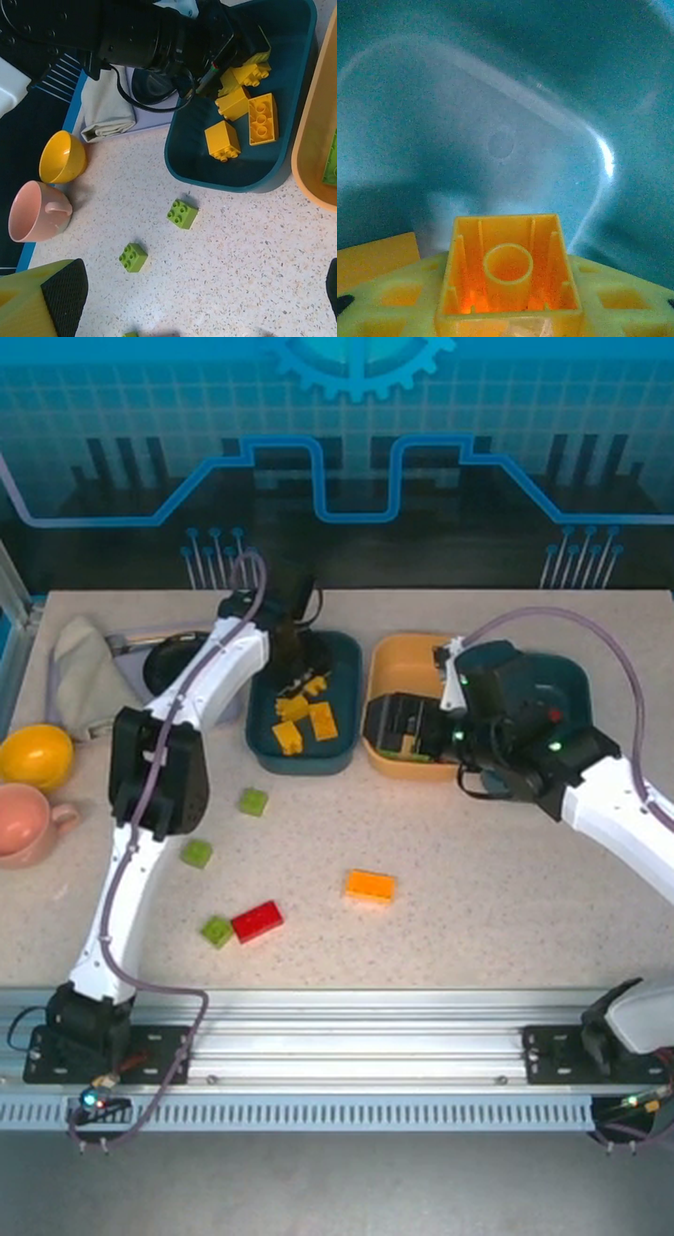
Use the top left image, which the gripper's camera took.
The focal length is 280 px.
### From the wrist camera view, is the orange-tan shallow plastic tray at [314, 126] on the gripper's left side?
no

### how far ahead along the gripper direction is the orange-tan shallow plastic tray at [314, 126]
8.0 in along the approach axis.

